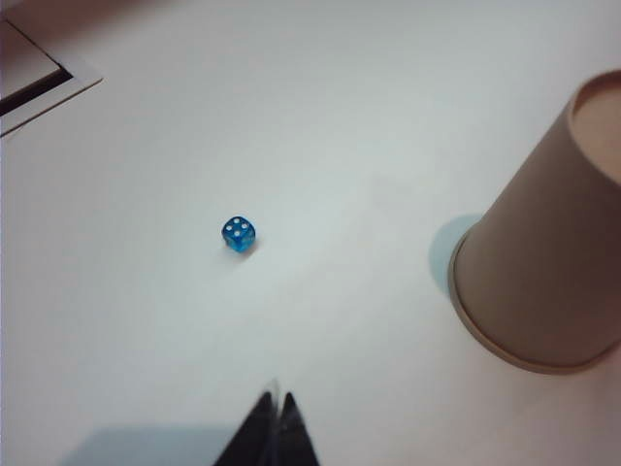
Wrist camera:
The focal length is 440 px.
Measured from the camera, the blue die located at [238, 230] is 8 inches away.
